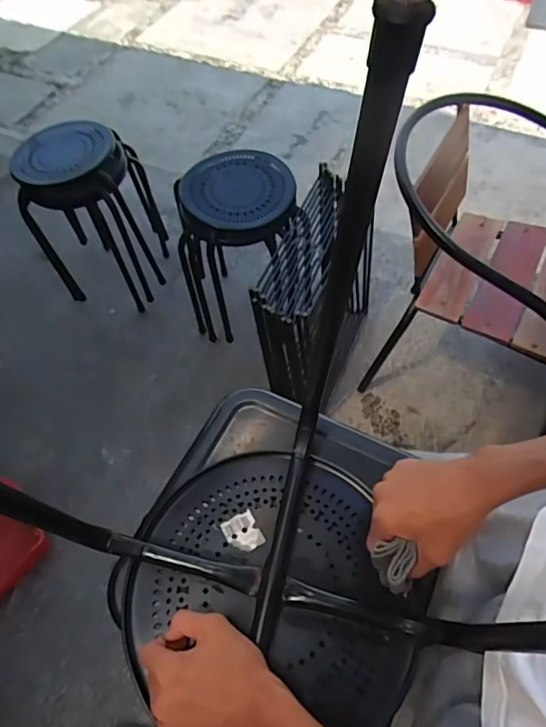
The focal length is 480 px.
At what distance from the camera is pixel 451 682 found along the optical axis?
1.532 ft

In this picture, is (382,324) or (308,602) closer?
(308,602)

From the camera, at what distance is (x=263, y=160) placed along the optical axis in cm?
124.2

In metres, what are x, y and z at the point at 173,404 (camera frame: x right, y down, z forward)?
(-0.300, 0.123, 1.443)

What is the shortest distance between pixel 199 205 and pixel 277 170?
233mm

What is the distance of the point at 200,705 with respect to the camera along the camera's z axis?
14.87 inches

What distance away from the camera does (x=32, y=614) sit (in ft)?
3.737

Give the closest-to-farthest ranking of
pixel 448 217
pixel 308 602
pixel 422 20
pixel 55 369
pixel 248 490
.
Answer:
pixel 422 20 → pixel 308 602 → pixel 248 490 → pixel 448 217 → pixel 55 369

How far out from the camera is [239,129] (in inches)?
97.20

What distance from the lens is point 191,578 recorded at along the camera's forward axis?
484mm

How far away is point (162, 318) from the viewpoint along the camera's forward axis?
1.621m

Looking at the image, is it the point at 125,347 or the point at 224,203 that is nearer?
the point at 224,203

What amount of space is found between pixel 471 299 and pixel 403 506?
2.465 ft

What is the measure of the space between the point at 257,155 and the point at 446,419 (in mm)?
893

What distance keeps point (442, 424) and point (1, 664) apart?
1.245 metres

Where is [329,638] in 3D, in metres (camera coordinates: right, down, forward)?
(0.053, 0.259, 0.452)

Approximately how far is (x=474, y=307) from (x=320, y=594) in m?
0.781

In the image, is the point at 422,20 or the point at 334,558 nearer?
the point at 422,20

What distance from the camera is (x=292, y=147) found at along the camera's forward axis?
7.978 feet

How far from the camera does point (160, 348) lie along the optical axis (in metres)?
1.573

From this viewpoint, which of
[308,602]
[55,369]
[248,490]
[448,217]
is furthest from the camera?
[55,369]

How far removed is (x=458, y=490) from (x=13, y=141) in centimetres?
243.9

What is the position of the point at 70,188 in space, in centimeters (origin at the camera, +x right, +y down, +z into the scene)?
(-53.3, -46.0, 126.4)
